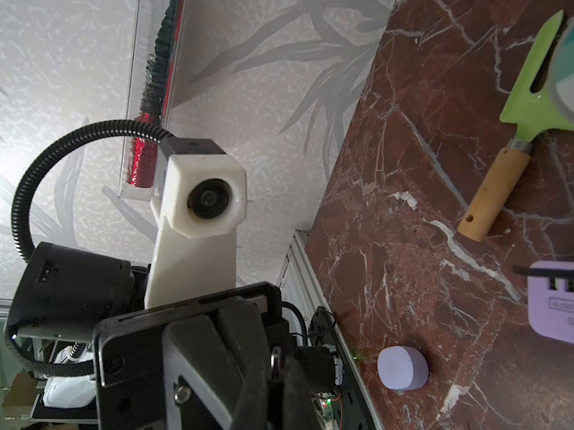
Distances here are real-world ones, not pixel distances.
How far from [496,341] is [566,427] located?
6.2 cm

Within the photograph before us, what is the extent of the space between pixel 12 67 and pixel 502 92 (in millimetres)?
686

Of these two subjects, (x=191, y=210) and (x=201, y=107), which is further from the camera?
(x=201, y=107)

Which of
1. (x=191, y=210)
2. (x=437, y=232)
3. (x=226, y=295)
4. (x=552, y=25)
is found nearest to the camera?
(x=191, y=210)

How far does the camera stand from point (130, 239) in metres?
0.645

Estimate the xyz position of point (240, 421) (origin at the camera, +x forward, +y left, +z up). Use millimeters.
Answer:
(69, 11, -45)

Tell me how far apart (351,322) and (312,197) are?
0.997 ft

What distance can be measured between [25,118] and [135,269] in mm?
471

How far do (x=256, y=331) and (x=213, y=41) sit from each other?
51.0 centimetres

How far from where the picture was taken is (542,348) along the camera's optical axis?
0.238m

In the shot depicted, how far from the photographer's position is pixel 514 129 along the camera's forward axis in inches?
10.94

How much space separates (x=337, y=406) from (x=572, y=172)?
0.398 meters

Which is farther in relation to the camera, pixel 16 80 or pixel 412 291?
pixel 16 80

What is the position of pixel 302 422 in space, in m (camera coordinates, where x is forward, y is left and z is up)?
(0.068, -0.003, -0.045)

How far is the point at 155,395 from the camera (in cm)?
13.7

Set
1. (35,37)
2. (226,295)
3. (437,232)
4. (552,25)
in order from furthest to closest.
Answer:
(35,37)
(437,232)
(552,25)
(226,295)

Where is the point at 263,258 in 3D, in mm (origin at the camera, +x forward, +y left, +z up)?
(756, 64, -105)

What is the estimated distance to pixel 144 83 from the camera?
453 mm

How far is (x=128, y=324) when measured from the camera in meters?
0.131

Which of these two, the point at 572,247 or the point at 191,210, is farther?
the point at 572,247

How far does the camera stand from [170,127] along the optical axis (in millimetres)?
551

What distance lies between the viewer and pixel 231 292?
16.1 cm

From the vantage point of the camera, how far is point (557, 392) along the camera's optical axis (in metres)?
0.226
